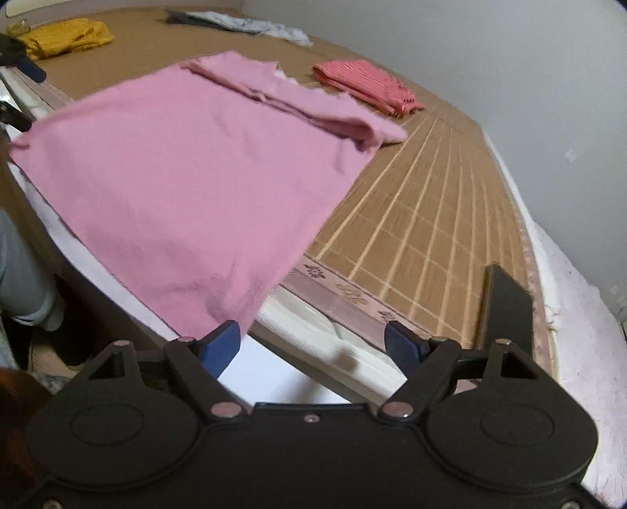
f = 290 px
The estimated depth of point [283, 76] from the camera is 0.468 m.
Of point [385, 98] and point [484, 33], the one nearer the lens is point [385, 98].
When point [129, 222] and point [399, 192] are compared by camera distance, the farther is point [399, 192].
Of point [554, 189] and point [343, 334], the more remote from the camera is point [554, 189].
